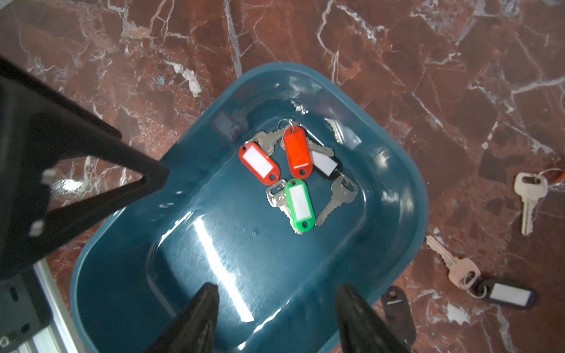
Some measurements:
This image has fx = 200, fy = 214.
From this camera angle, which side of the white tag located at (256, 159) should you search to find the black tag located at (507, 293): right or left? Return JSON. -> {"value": "right"}
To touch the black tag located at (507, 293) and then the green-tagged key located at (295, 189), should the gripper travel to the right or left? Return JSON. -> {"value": "left"}
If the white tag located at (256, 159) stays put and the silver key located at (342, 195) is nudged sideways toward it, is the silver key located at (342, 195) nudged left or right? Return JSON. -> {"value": "left"}
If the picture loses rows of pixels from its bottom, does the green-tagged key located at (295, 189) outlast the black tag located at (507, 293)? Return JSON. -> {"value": "yes"}
